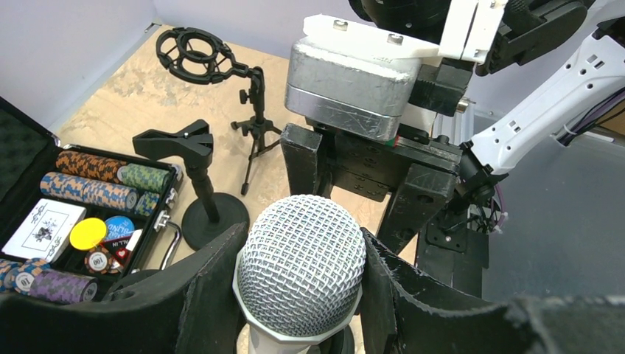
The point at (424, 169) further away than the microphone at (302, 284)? yes
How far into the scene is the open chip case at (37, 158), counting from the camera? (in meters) 0.512 m from the camera.
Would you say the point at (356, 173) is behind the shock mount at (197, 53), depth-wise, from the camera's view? no
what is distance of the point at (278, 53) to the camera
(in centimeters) Roughly 80.3 cm.
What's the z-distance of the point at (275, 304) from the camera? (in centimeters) 10.4 cm or so.
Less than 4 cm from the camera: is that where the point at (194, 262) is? no
